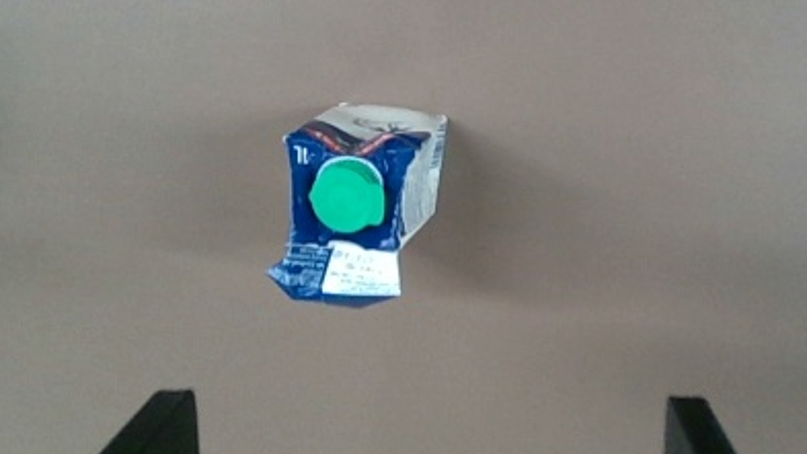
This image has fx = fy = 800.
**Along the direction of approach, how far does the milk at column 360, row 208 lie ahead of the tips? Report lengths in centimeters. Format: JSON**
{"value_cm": 19.5}

